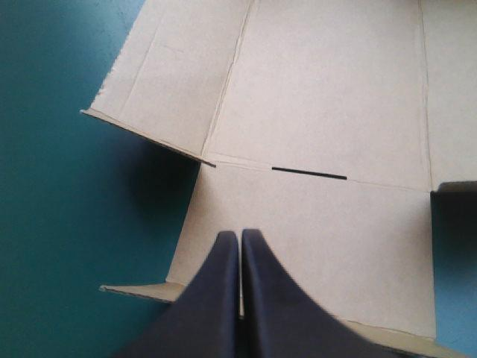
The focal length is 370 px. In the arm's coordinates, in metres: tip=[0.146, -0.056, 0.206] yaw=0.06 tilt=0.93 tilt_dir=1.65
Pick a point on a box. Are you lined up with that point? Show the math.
Box: pixel (321, 89)
Where the gripper would land if lowered vertically: (247, 325)
Offset right in the image ≈ 0.075 m
Offset up in the image ≈ 0.190 m
Image right, in the arm's axes = (cos(yaw), sin(yaw)) = (cos(0.06), sin(0.06)) = (0.998, 0.060)
Image up, in the arm's axes = (-sin(yaw), cos(yaw)) = (-0.060, 0.998)
Move = offset right × image right + offset up × image up = 0.075 × (0.998, 0.060) + 0.190 × (-0.060, 0.998) = (0.063, 0.194) m
Target = tip + move = (0.146, -0.056) + (0.063, 0.194) = (0.209, 0.138) m
Length of the move = √(0.063² + 0.194²) = 0.204 m
Lined up (within 0.02 m)? 0.204 ≥ 0.02, so no
